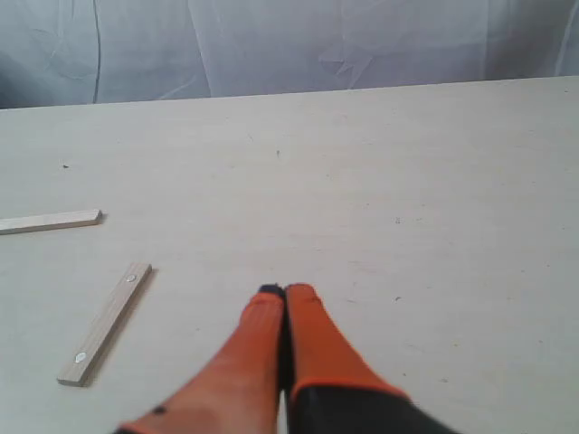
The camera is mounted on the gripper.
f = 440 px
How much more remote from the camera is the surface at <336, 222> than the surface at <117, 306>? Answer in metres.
Approximately 0.057 m.
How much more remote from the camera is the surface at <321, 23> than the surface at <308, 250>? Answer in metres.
Approximately 0.335 m.
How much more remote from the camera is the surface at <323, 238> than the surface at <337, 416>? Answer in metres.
Approximately 0.336 m.
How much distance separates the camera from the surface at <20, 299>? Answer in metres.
Approximately 0.374 m.
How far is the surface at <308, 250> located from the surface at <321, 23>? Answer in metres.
Approximately 0.469 m.
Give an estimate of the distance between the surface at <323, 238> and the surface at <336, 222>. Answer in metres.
Approximately 0.025 m.
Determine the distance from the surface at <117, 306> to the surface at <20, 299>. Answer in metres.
Approximately 0.088 m.
